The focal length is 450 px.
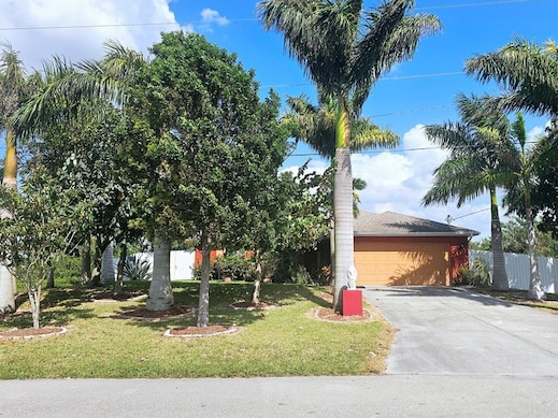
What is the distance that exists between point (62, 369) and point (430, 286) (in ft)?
57.1

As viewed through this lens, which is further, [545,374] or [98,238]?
[98,238]

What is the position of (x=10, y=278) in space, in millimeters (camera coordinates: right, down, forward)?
(-7227, 1877, 12343)

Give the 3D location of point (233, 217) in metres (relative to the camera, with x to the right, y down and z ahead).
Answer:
(-0.89, 0.17, 8.97)

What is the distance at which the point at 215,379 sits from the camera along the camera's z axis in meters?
6.46

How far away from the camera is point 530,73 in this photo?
40.9 ft

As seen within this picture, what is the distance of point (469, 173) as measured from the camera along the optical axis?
17747 millimetres

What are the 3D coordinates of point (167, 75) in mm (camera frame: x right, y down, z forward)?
(-2285, -2729, 9238)

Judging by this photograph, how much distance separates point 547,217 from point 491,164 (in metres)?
3.25

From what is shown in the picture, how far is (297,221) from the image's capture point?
13.1 m

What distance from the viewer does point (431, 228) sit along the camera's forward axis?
71.6 feet

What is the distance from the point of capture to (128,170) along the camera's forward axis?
9973 mm

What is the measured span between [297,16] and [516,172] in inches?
392

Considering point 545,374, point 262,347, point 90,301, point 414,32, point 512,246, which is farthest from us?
point 512,246

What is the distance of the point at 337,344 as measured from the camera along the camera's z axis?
863 cm

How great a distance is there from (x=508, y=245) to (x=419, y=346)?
35.0m

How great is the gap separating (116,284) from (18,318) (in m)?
4.72

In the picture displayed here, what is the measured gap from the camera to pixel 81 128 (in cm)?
1359

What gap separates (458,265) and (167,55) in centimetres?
1708

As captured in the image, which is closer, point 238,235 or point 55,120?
point 238,235

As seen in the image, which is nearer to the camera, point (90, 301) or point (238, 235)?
point (238, 235)

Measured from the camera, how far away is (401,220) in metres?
23.6

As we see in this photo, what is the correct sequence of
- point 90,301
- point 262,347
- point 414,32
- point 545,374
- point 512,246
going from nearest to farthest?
point 545,374 < point 262,347 < point 414,32 < point 90,301 < point 512,246
